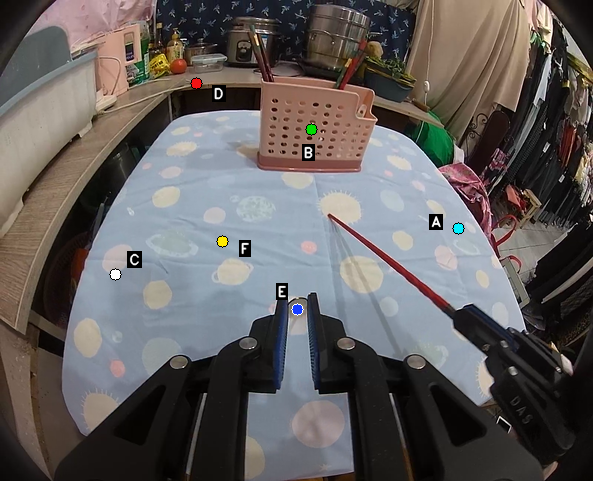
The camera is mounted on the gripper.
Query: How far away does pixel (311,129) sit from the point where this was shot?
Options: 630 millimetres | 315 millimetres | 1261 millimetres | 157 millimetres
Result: 315 millimetres
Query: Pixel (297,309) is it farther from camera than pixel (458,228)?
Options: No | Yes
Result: No
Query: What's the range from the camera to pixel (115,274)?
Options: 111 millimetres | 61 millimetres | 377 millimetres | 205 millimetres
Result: 205 millimetres
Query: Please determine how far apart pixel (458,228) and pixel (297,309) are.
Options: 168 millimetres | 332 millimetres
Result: 332 millimetres
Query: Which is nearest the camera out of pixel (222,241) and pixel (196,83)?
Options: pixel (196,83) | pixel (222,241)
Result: pixel (222,241)
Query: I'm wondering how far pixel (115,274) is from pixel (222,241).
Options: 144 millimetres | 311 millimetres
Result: 144 millimetres
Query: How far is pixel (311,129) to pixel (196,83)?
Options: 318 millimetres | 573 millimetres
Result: 573 millimetres
